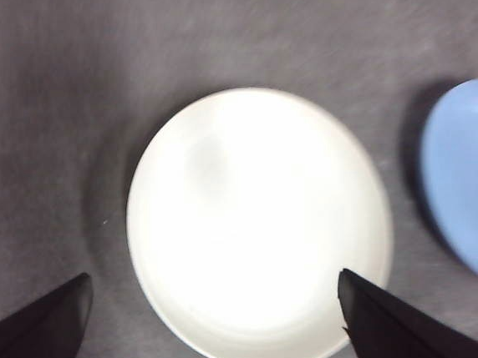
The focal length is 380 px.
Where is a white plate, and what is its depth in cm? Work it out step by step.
Pixel: (257, 198)
Edges: (184, 340), (331, 116)
Size in pixels = √((331 − 184)² + (340 − 116)²) = 268 px
Real size ≈ 20.4 cm
Depth = focal length × real size / size in pixels = 380 × 20.4 / 268 = 28.9 cm
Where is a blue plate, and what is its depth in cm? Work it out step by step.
Pixel: (449, 148)
Edges: (449, 91), (449, 244)
Size in pixels = 244 − 91 = 153 px
Real size ≈ 14.2 cm
Depth = focal length × real size / size in pixels = 380 × 14.2 / 153 = 35.3 cm
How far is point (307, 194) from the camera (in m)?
0.314
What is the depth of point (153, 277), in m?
0.253
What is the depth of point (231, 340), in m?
0.266
